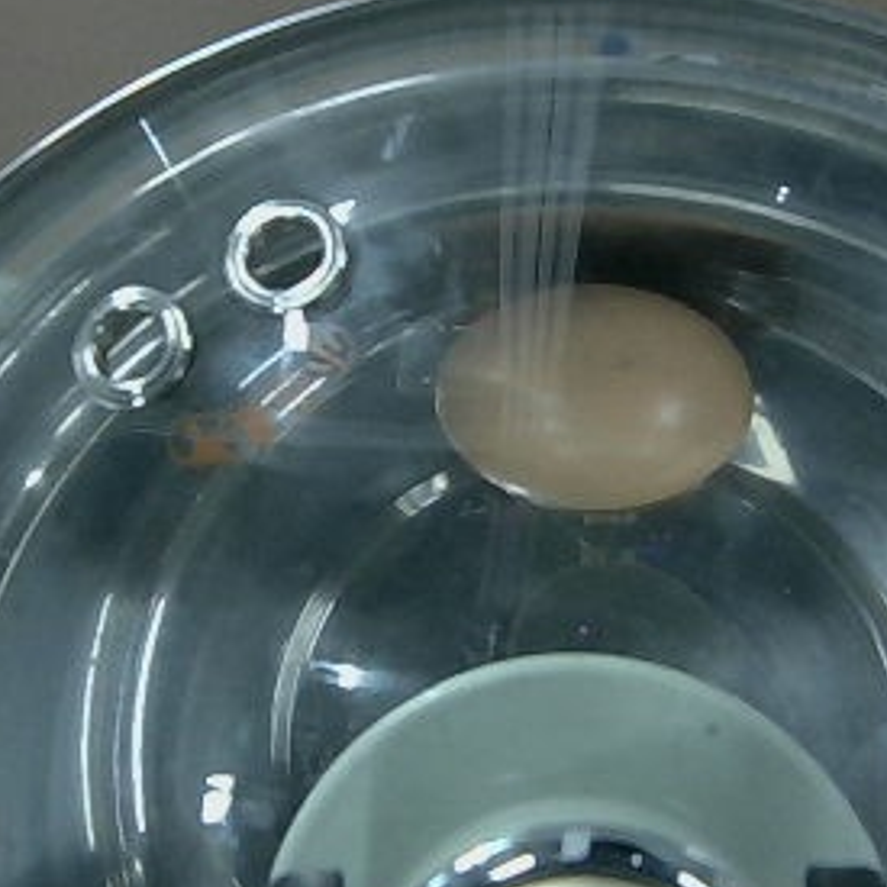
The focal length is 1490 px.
The egg width? about 6.0 centimetres
Estimate the distance from the camera to the egg. about 28.0 centimetres
